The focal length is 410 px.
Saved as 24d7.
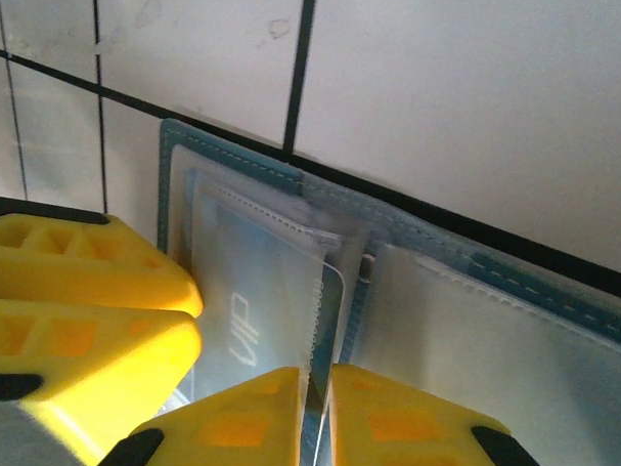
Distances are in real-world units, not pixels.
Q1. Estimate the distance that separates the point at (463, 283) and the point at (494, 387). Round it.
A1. roughly 2 cm

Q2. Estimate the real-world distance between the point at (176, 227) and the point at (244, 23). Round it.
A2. roughly 6 cm

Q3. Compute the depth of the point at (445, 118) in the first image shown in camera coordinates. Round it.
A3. roughly 8 cm

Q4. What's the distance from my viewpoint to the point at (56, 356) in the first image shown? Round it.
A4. roughly 8 cm

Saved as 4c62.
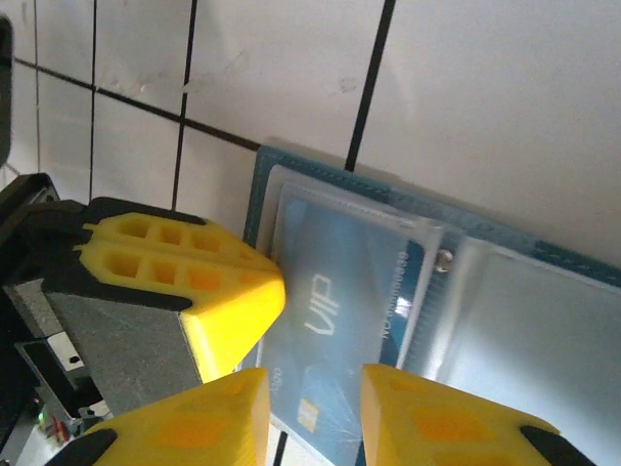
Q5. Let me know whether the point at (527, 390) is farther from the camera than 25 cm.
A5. nope

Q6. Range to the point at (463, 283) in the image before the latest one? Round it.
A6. roughly 8 cm

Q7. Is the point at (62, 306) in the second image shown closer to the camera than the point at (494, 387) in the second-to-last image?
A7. nope

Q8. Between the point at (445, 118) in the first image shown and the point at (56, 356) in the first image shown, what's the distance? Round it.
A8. roughly 9 cm

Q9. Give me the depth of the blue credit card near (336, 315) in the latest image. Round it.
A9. roughly 14 cm

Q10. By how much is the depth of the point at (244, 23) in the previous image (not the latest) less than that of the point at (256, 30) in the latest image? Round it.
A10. 5 cm

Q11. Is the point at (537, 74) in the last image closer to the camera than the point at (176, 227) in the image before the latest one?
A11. yep

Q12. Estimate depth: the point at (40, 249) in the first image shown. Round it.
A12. roughly 11 cm

